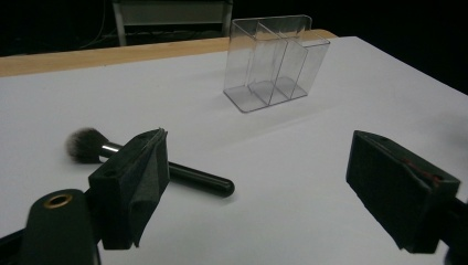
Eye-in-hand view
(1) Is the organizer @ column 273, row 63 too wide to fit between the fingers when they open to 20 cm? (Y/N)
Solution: N.
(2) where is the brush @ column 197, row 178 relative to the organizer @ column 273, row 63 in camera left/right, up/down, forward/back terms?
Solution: Left by 8.1 cm, down by 12.5 cm, back by 6.5 cm.
